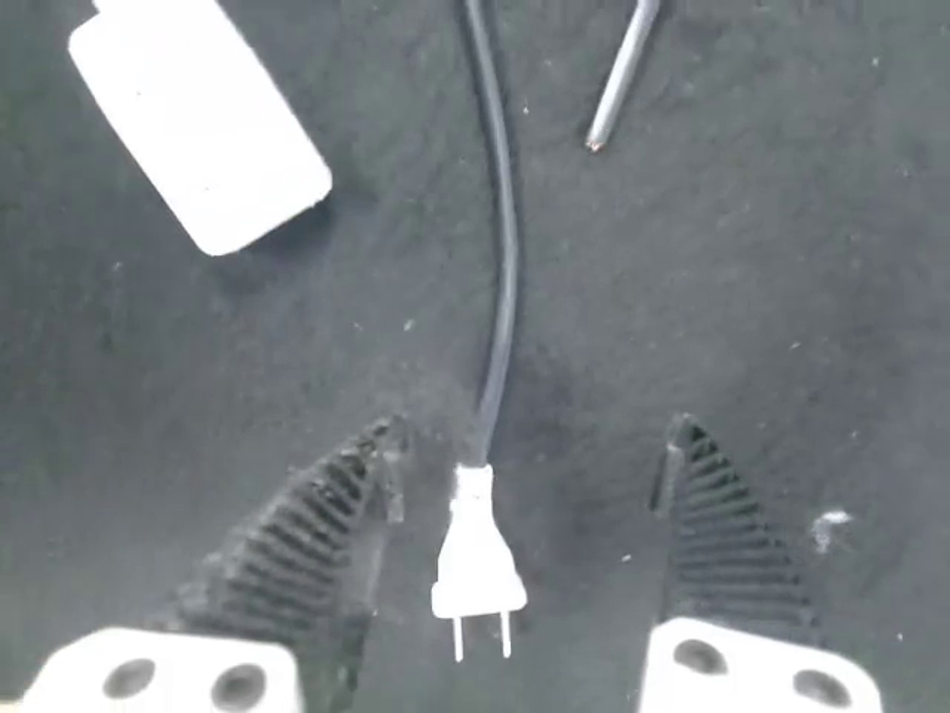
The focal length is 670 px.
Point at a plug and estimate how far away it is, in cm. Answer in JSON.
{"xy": [480, 583], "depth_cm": 15.6}
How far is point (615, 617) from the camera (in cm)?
18.9
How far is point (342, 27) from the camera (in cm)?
14.5
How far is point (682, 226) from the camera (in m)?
0.163
